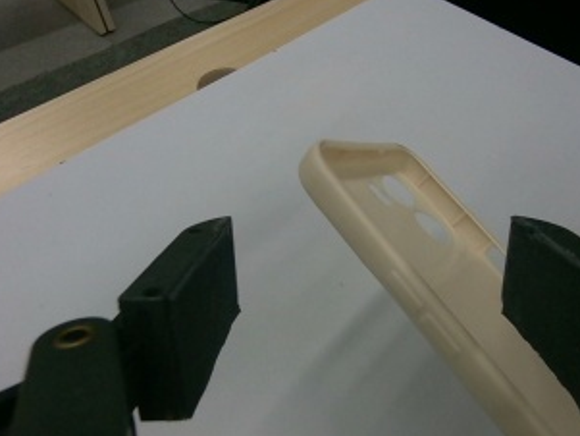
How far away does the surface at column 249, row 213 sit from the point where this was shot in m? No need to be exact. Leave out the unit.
0.28
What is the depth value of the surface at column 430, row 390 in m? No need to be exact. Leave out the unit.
0.21
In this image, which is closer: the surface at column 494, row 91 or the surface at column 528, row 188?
surface at column 528, row 188
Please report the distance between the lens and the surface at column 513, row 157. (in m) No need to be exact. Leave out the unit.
0.31
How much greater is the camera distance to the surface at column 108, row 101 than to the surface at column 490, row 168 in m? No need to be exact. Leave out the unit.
0.08
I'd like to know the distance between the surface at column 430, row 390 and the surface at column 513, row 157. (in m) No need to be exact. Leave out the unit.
0.19
